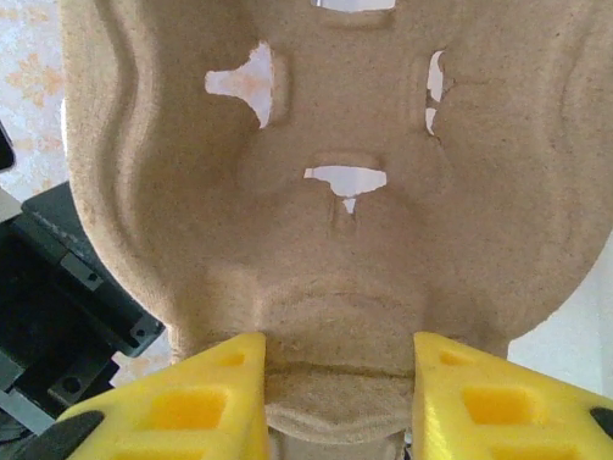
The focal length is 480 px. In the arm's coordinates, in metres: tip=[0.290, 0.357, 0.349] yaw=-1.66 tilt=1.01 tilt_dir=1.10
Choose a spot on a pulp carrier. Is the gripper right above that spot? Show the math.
Pulp carrier: at (350, 132)
Where the gripper would land: (344, 355)
Offset right in the image: about -0.030 m
Offset up in the image: about 0.043 m
Image right, in the arm's axes = (cos(yaw), sin(yaw)) = (cos(-1.66), sin(-1.66)) = (-0.089, -0.996)
Image up, in the arm's axes = (-sin(yaw), cos(yaw)) = (0.996, -0.089)
Move = offset right * image right + offset up * image up = -0.030 * (-0.089, -0.996) + 0.043 * (0.996, -0.089) = (0.045, 0.026) m
New position = tip + move = (0.290, 0.357) + (0.045, 0.026) = (0.335, 0.383) m
Distance to move = sqrt(0.045^2 + 0.026^2) = 0.052 m
Lined up (within 0.02 m)? 0.052 >= 0.02, so no
